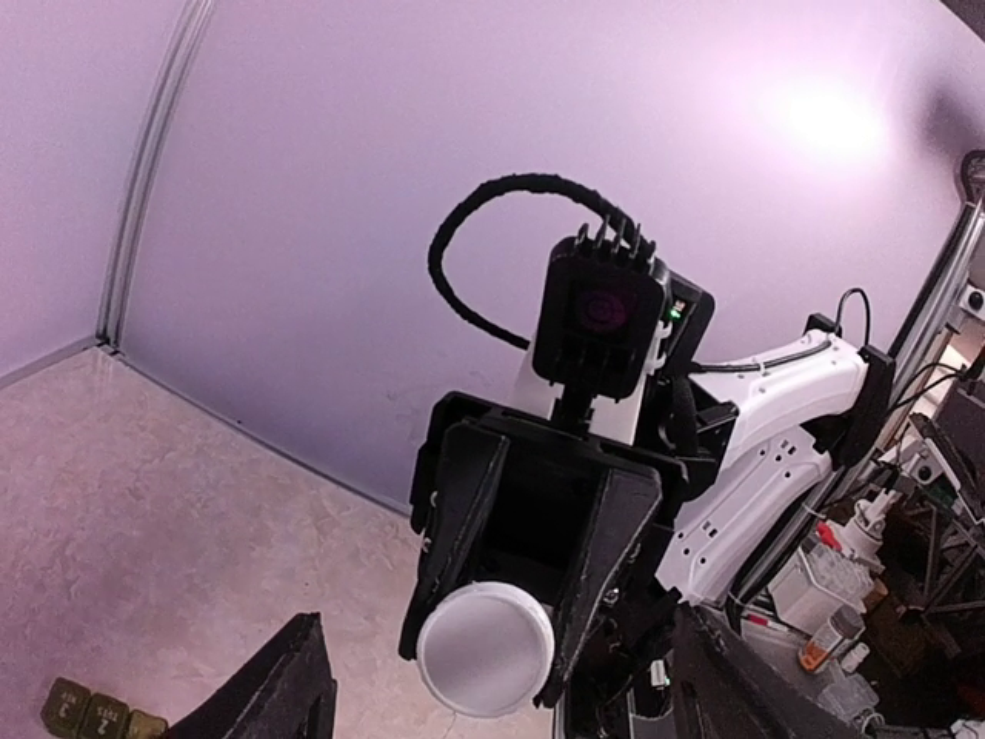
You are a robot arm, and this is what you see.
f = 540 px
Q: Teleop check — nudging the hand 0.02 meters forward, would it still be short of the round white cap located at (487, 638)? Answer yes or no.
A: no
